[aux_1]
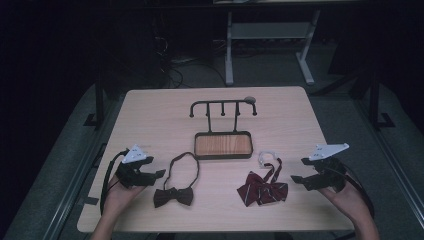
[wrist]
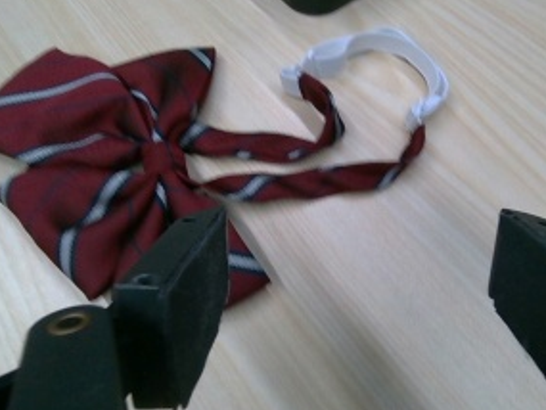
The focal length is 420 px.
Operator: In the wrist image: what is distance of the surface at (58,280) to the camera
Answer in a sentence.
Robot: Measured from the camera, the surface at (58,280) is 16.9 centimetres away.
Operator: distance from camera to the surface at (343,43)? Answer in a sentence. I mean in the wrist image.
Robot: The distance from the camera to the surface at (343,43) is 19.7 centimetres.
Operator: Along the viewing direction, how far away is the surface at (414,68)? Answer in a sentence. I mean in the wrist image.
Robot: The estimated depth of the surface at (414,68) from the camera is 20.3 centimetres.
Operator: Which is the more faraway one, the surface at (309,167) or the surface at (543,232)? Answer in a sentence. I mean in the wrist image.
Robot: Depth comparison of the surface at (309,167) and the surface at (543,232): the farther is the surface at (309,167).
